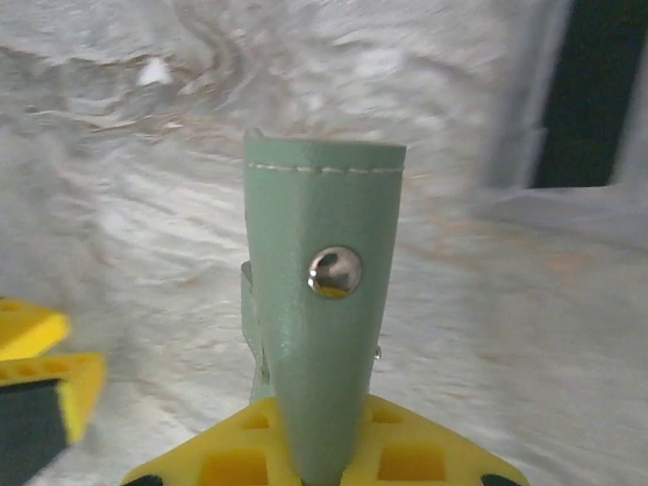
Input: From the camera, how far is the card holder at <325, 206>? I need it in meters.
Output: 0.057 m.
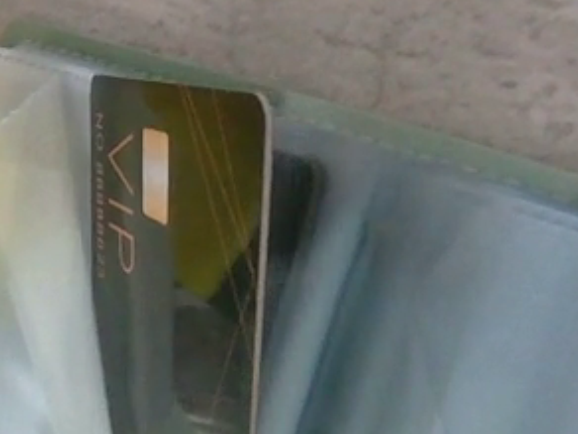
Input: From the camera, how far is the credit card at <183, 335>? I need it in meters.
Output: 0.109 m.
